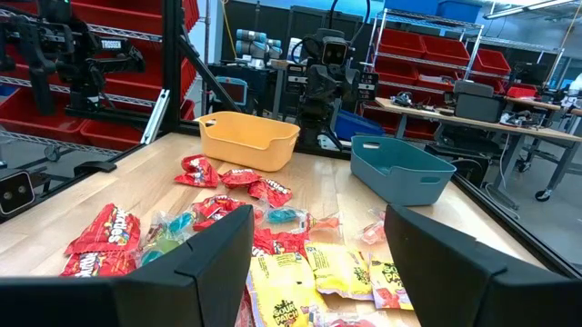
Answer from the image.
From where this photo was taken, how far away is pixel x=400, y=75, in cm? 332.5
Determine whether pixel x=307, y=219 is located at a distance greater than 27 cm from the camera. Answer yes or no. yes
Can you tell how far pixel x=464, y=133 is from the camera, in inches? 114.0
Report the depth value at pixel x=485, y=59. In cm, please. 332.5
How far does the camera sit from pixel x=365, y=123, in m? 2.721
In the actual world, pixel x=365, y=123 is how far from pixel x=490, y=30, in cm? 206.8
